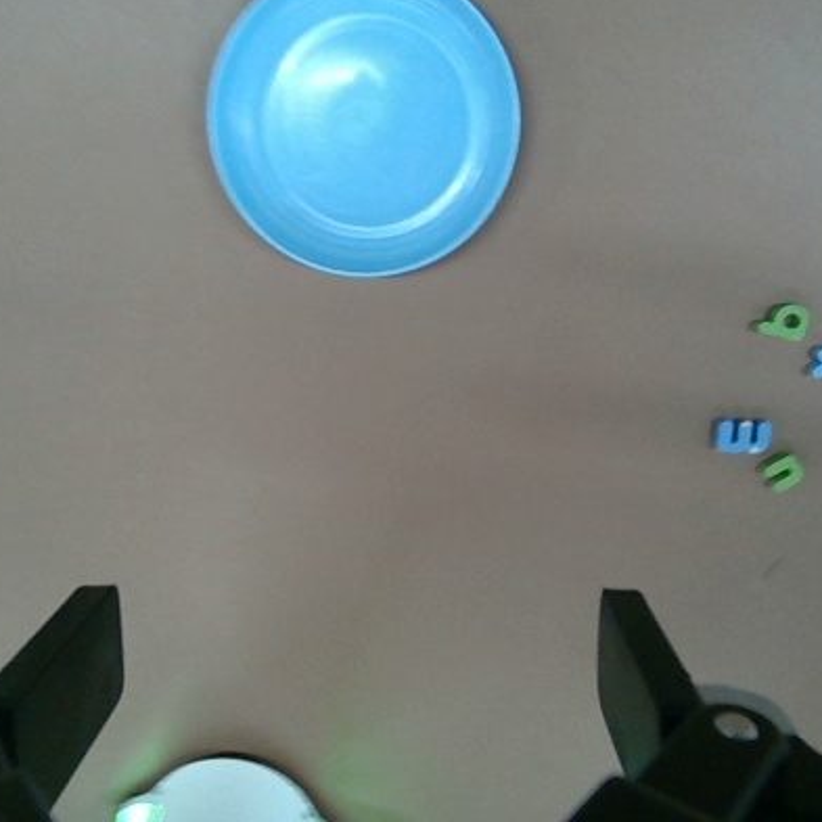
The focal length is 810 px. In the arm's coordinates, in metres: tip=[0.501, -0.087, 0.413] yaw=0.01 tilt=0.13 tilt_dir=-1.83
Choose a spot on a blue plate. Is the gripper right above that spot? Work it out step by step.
Blue plate: pixel (364, 99)
Where the gripper would land: (416, 290)
Offset right in the picture ≈ -0.032 m
Offset up in the picture ≈ 0.130 m
Picture right, in the arm's axes = (cos(yaw), sin(yaw)) = (cos(0.01), sin(0.01)) = (1.000, 0.010)
Picture up, in the arm's axes = (-sin(yaw), cos(yaw)) = (-0.010, 1.000)
Move = offset right × picture right + offset up × picture up = -0.032 × (1.000, 0.010) + 0.130 × (-0.010, 1.000) = (-0.033, 0.130) m
Target = tip + move = (0.501, -0.087) + (-0.033, 0.130) = (0.468, 0.043) m
Length of the move = √((-0.033)² + 0.130²) = 0.134 m
Lined up (within 0.02 m)? 0.134 ≥ 0.02, so no
